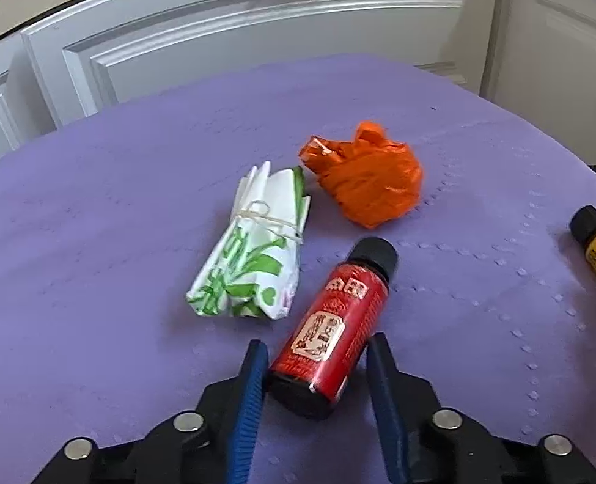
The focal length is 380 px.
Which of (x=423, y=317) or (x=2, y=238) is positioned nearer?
(x=423, y=317)

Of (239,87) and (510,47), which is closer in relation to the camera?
(239,87)

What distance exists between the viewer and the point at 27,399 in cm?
12.1

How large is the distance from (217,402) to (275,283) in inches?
2.06

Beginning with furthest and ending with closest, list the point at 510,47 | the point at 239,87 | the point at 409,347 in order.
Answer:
1. the point at 510,47
2. the point at 239,87
3. the point at 409,347

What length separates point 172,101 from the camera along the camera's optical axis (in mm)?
284

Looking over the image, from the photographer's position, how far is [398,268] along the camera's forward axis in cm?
15.4

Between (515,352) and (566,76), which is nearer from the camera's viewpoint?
(515,352)

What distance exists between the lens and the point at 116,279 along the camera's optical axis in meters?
0.164

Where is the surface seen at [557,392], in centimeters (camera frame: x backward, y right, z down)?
(-10.6, 9.6, 5.5)

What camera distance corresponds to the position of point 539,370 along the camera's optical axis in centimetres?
11.4

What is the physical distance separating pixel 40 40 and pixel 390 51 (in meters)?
0.534

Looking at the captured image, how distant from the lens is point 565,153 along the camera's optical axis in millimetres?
206

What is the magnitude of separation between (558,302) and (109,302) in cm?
20.0

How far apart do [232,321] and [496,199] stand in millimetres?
146

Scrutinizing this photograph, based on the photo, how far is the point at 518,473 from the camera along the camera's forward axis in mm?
57

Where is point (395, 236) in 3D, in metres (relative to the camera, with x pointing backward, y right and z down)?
(-0.167, 0.044, -0.003)

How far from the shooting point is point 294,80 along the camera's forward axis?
29.3 cm

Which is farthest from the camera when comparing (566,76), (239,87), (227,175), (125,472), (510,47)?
(510,47)

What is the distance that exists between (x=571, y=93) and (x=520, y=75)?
0.421ft

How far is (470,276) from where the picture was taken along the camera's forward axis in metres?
0.147

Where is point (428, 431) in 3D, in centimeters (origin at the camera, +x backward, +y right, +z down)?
(-7.1, 2.8, 4.1)

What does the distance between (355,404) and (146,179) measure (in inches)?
7.02
